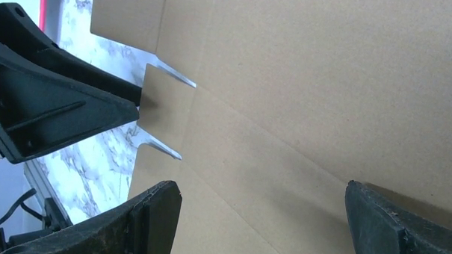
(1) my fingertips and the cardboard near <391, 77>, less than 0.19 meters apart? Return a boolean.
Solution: True
